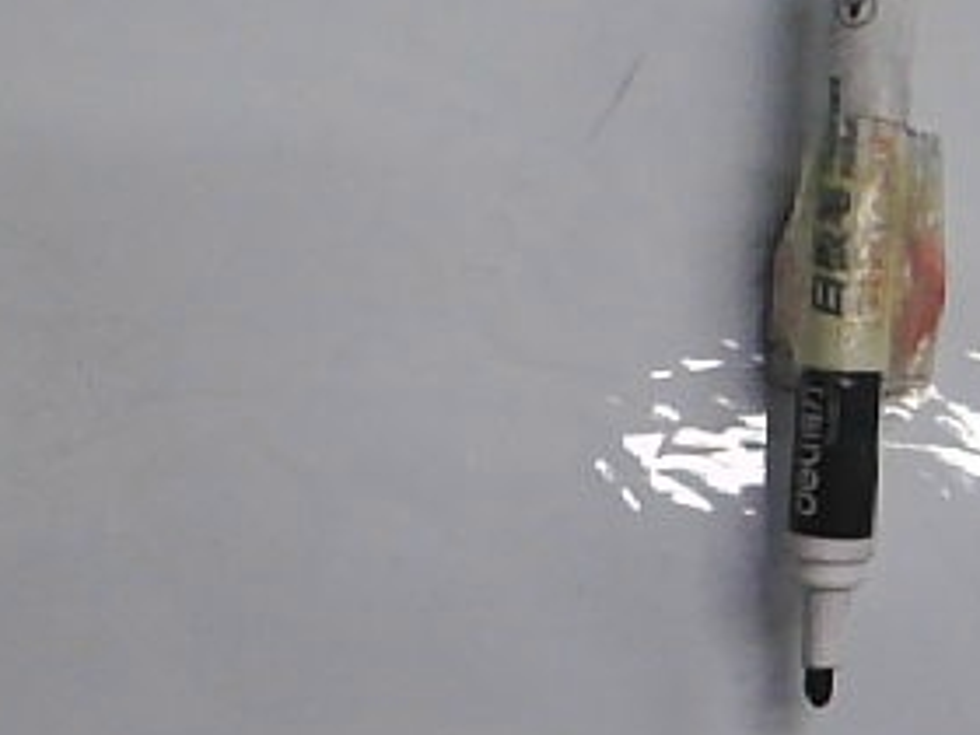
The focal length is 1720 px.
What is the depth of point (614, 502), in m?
0.30
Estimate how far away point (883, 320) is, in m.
0.28
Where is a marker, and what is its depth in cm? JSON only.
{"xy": [845, 267], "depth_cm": 27.3}
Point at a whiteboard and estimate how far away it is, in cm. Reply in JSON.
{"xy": [148, 267], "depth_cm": 29.1}
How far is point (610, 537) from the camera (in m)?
0.30
